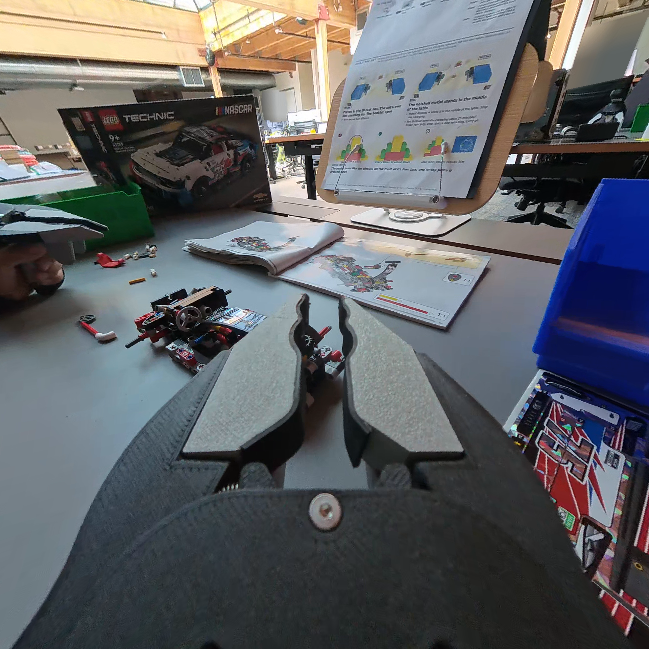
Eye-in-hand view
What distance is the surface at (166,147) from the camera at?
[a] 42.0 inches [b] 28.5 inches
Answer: [b] 28.5 inches
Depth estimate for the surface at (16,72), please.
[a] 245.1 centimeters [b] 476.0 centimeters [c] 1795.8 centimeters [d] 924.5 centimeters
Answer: [b] 476.0 centimeters
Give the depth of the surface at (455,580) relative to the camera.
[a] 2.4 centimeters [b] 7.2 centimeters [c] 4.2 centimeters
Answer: [c] 4.2 centimeters
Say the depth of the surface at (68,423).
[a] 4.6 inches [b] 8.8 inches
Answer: [b] 8.8 inches
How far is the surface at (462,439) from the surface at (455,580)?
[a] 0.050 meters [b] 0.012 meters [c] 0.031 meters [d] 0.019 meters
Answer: [c] 0.031 meters
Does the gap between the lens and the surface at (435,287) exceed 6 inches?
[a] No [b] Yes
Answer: [b] Yes
